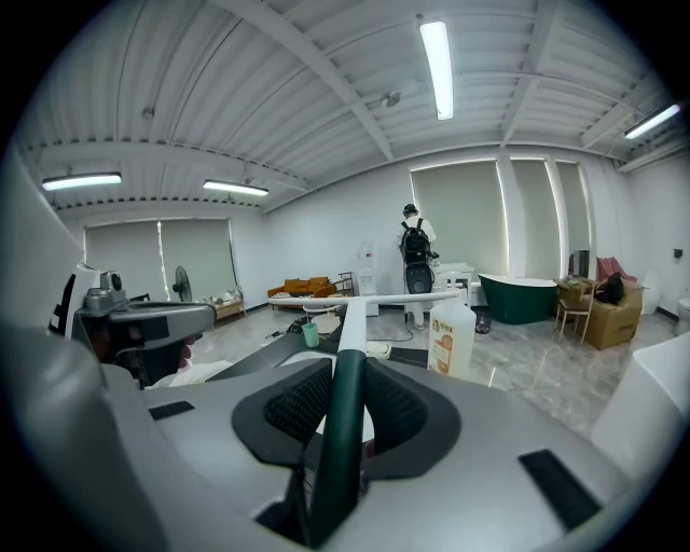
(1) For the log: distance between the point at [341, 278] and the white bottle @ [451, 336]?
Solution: 11.0 ft
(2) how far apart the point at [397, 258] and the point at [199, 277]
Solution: 15.2 ft
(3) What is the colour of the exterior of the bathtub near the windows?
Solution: The exterior of the bathtub is dark green.
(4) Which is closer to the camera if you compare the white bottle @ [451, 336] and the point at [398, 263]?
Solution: the white bottle @ [451, 336]
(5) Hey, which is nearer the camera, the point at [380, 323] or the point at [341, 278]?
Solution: the point at [380, 323]
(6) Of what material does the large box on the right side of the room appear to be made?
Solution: The large box appears to be made of cardboard.
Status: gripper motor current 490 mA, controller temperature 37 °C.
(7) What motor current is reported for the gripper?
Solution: 490 mA
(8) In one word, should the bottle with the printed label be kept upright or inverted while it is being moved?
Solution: Upright
